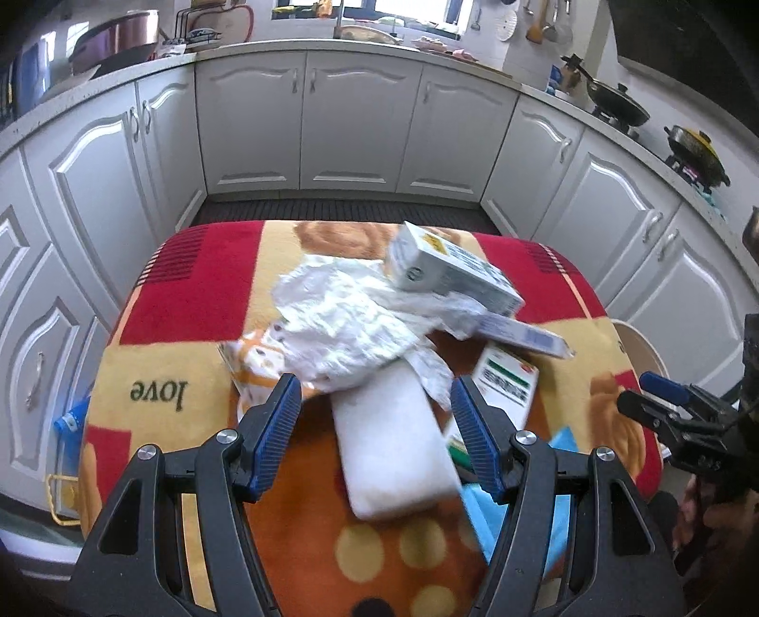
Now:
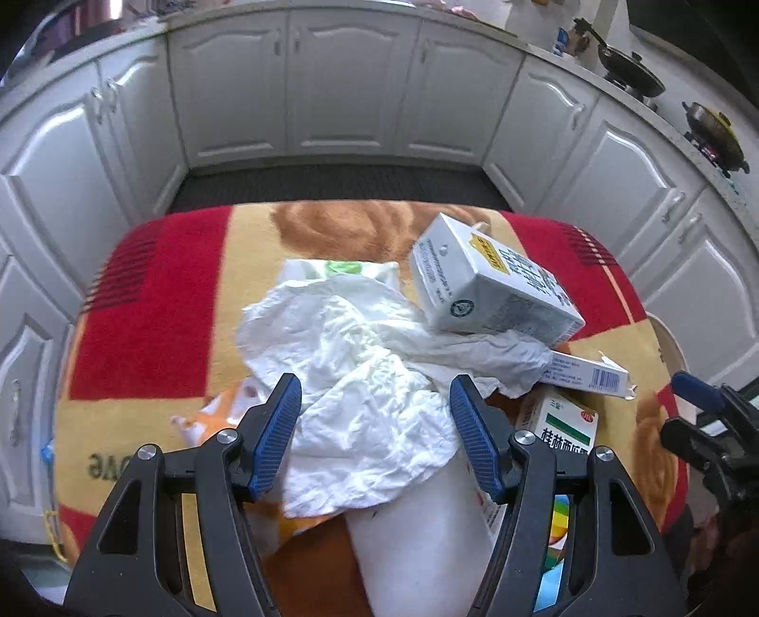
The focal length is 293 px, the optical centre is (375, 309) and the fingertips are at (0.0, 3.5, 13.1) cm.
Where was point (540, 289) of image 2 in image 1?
[476, 270]
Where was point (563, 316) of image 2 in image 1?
[498, 291]
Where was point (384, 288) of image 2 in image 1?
[370, 270]
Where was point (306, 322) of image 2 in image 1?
[318, 288]
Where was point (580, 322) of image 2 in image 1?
[518, 300]
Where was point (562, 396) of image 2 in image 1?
[502, 350]
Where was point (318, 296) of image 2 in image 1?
[326, 273]
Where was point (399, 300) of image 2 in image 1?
[379, 277]
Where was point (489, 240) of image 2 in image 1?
[439, 238]
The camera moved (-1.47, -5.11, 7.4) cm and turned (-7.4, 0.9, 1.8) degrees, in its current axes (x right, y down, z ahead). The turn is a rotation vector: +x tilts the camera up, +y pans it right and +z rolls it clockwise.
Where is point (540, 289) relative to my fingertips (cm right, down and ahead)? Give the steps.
Match in image 1: (476, 270)
Lens distortion: too large to triangulate
Depth by eye ~ 14.0 cm
Right of the camera ~ 8.9 cm
Down from the camera ~ -1.1 cm
From the fingertips = (right, down, depth) - fingertips = (8.9, -1.1, 14.0) - (0.0, 3.5, 13.1) = (8.9, -4.6, 0.9) cm
Between the fingers? no
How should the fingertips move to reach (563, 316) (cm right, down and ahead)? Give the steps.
Match in image 1: (498, 291)
Lens distortion: too large to triangulate
Depth by eye ~ 14.8 cm
Right of the camera ~ 11.2 cm
Down from the camera ~ 0.4 cm
From the fingertips = (right, down, depth) - fingertips = (11.2, 0.4, 14.8) - (0.0, 3.5, 13.1) = (11.2, -3.1, 1.7) cm
Between the fingers? no
